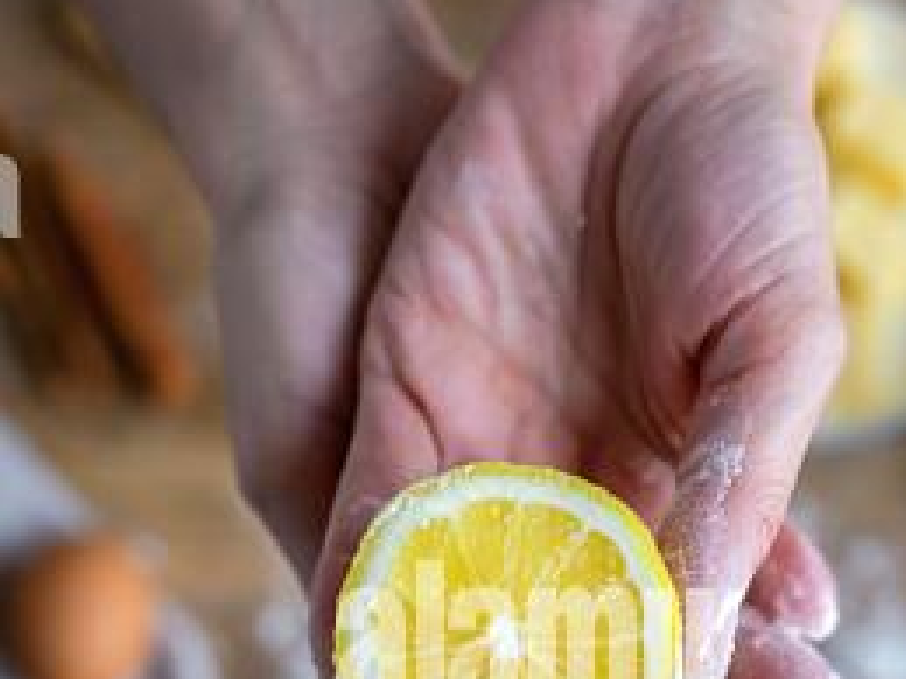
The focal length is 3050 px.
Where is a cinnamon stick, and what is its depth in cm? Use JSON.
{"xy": [120, 285], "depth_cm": 72.6}
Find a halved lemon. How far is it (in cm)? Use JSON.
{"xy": [508, 635], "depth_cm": 53.4}
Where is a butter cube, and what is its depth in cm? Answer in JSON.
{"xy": [893, 141], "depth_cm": 69.7}
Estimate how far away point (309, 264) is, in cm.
60.4
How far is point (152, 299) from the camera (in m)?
0.736
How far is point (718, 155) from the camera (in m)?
0.568
